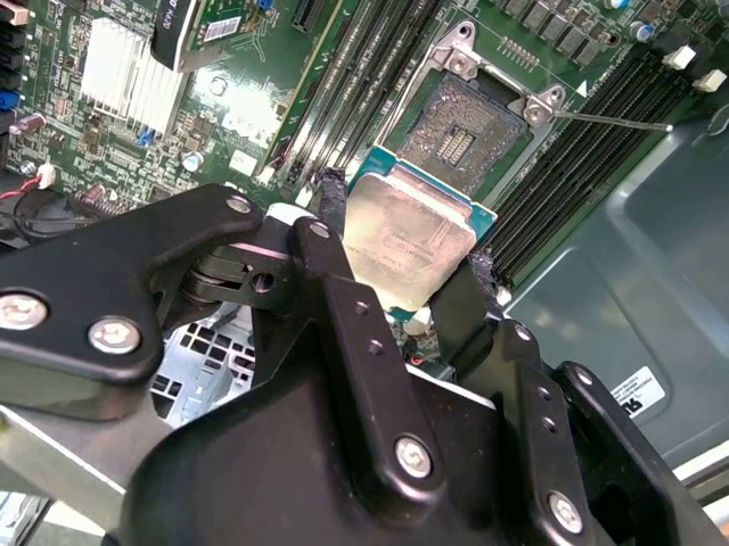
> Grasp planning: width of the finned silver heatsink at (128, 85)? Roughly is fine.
5 cm
